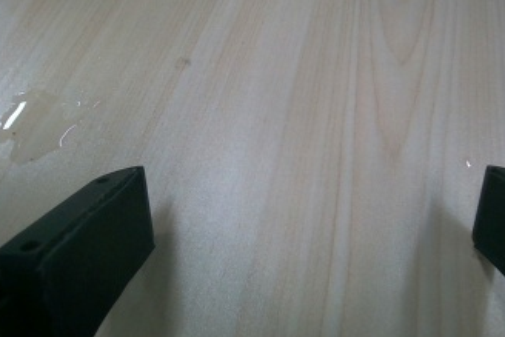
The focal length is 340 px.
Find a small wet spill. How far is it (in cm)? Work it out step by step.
Pixel: (42, 119)
Opposite edges: (10, 157), (59, 97)
Apparent size = sqrt((59 - 10)**2 + (157 - 97)**2) = 77 px
Physical size ~ 2.5 cm
Distance = focal length * physical size / apparent size = 340 * 2.5 / 77 = 11.0 cm
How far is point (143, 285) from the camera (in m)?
0.091
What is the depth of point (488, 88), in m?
0.122
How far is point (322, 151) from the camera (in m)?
0.110
